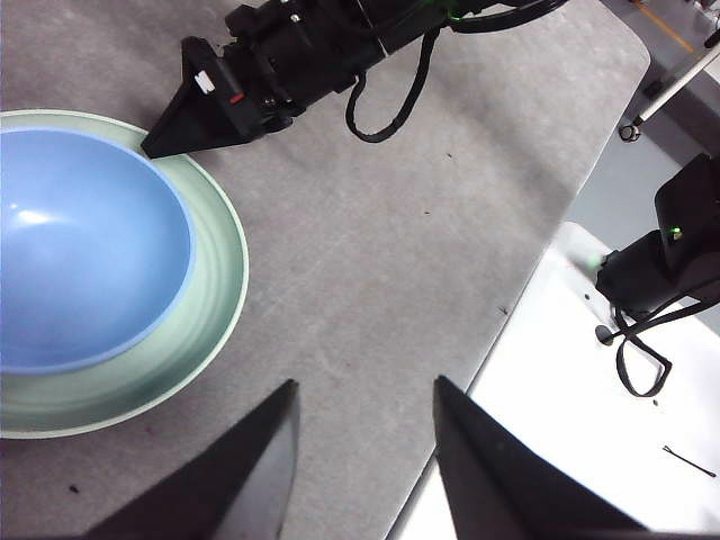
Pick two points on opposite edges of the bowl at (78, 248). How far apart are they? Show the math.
Physical span ~ 12.8 cm
Edges: (97, 137), (97, 363)
Span in pixels = 363 - 137 = 226 px
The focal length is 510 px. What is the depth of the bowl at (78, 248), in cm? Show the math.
Depth = focal length * physical span / span in pixels = 510 * 12.8 / 226 = 28.9 cm
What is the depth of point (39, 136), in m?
0.282
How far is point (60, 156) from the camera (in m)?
0.294
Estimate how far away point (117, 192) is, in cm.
31.6
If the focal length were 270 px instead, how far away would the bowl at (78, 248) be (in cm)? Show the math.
Depth = focal length * physical span / span in pixels = 270 * 12.8 / 226 = 15.3 cm
